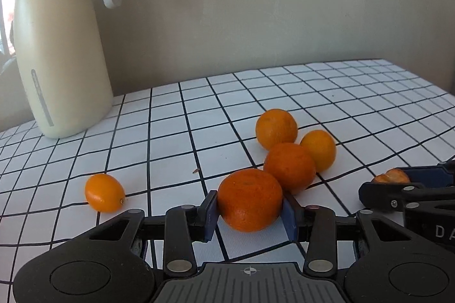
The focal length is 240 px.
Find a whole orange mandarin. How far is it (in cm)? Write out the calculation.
Position in the image: (249, 197)
Endpoints: (217, 200), (282, 200)
Span in the image = 282 - 217 = 65 px
Actual span: about 3.7 cm
Depth = focal length * actual span / span in the image = 240 * 3.7 / 65 = 13.7 cm
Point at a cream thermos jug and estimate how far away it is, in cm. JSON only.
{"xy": [58, 48], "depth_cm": 20.2}
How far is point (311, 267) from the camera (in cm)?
6.1
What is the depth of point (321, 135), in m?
0.193
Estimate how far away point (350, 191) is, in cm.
18.2
